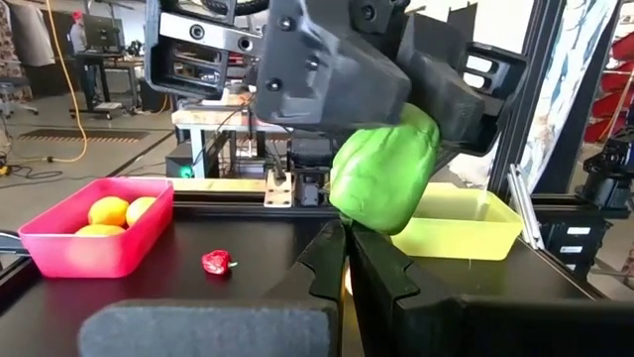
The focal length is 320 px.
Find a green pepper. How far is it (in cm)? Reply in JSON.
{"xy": [383, 162], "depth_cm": 9.3}
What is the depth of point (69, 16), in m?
4.170
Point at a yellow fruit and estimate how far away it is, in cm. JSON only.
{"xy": [106, 213], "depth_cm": 47.6}
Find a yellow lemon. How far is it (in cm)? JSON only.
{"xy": [93, 229], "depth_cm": 40.5}
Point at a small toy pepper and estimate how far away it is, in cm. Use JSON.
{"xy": [216, 259], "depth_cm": 42.0}
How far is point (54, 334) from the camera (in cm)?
32.2
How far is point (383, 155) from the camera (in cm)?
9.3
